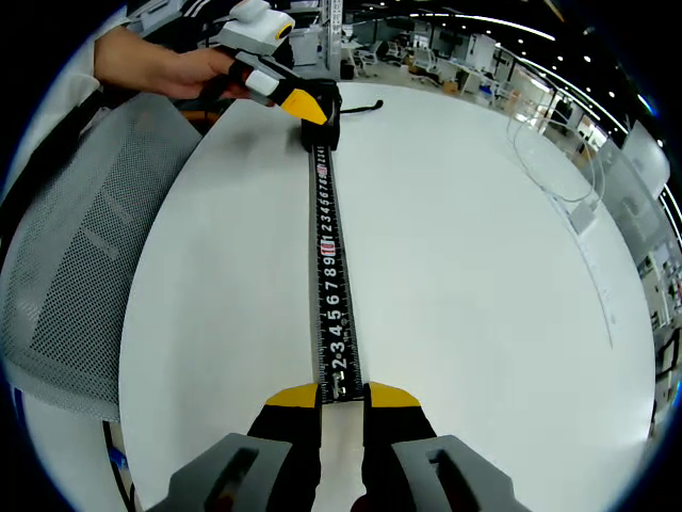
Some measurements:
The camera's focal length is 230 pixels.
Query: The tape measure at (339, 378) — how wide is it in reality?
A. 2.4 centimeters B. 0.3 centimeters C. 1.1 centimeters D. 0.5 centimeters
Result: A
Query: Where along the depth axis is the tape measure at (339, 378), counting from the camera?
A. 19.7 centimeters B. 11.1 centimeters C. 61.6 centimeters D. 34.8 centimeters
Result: B
